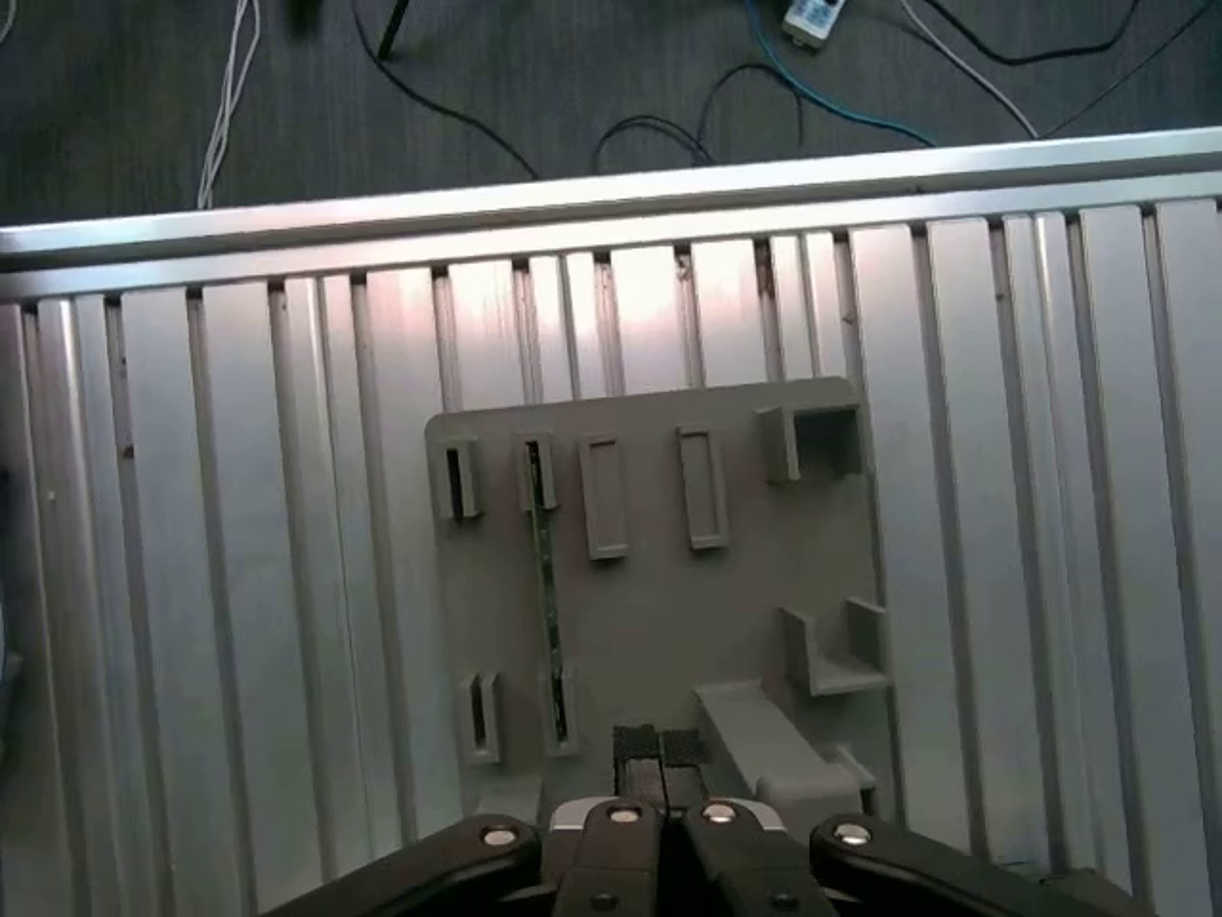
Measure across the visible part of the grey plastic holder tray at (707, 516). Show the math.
Physical span ≈ 20.4 cm
Edges: (450, 638), (874, 599)
Span in pixels = sqrt((874 - 450)^2 + (638 - 599)^2) = 426 px
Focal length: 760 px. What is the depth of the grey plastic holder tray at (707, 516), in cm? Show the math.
Distance from the camera = focal length * physical span / span in pixels = 760 * 20.4 / 426 = 36.4 cm
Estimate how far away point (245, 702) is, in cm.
36.1
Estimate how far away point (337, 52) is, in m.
1.22
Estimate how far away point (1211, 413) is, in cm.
37.7
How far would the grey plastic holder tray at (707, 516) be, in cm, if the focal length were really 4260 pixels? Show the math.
Distance from the camera = focal length * physical span / span in pixels = 4260 * 20.4 / 426 = 204.0 cm
